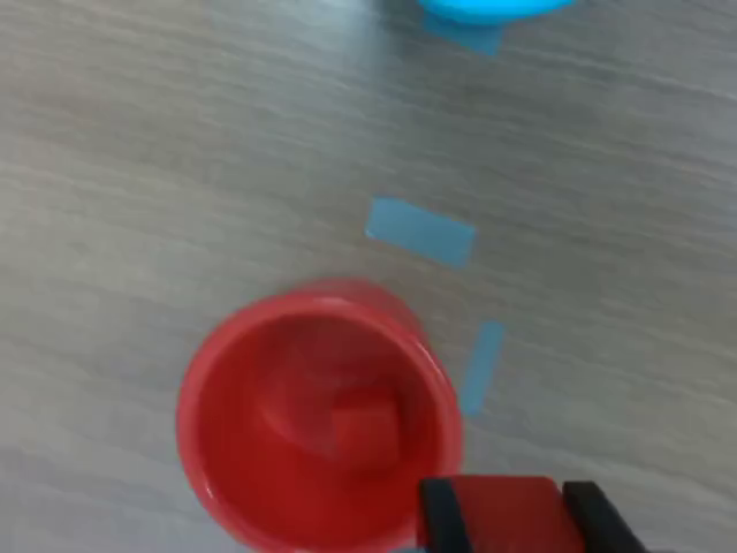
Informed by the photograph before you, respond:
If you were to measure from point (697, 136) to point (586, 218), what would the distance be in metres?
0.05

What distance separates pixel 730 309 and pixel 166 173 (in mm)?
238

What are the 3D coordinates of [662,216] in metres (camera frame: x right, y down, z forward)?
(0.118, -0.025, 0.283)

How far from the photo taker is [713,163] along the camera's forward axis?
277 millimetres

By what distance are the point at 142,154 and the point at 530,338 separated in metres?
0.18

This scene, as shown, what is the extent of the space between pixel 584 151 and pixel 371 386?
0.424 feet

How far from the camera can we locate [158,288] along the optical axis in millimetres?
305

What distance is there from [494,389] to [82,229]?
7.44 inches

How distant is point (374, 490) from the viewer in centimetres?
27.3

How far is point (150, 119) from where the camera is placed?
292 millimetres

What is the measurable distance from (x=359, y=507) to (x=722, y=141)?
198 millimetres

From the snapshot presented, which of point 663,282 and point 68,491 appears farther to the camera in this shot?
point 68,491

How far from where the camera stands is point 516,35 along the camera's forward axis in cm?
27.4

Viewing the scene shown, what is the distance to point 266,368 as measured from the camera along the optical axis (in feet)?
0.98

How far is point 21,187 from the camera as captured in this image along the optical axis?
301 mm

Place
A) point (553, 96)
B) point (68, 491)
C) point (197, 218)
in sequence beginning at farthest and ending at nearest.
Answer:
1. point (68, 491)
2. point (197, 218)
3. point (553, 96)

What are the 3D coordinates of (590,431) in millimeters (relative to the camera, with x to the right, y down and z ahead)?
(95, 65, 302)

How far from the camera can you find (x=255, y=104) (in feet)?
0.94

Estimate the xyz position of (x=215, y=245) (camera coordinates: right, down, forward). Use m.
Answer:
(-0.064, -0.014, 0.300)

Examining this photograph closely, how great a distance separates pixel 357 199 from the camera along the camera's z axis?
0.29m

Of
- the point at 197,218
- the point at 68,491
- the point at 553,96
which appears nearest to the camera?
the point at 553,96

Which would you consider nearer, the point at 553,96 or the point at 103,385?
the point at 553,96
